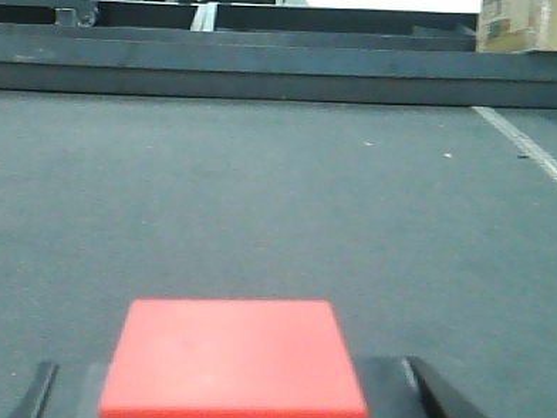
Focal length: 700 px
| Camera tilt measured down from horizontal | 26° |
